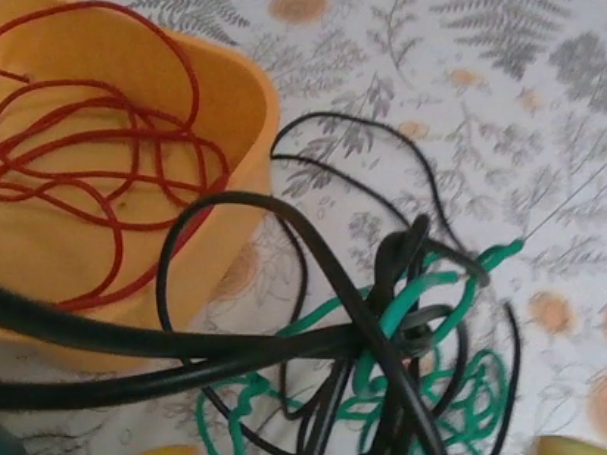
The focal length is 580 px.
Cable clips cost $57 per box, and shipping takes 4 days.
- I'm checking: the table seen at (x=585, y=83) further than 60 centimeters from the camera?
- no
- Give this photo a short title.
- Tangled cords beside an orange container
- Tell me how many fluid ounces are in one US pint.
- There are 16 US fluid ounces in one US pint.
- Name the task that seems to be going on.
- Sorting cords by colour
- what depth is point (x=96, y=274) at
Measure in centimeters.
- Point (x=96, y=274) sits about 28.7 centimeters away.
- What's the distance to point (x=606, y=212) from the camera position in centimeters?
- About 29.1 centimeters.
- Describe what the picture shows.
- Black and green cords lie tangled on a floral-patterned surface next to a yellow-orange container holding a red cord.
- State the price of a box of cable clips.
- A box of cable clips costs $57.
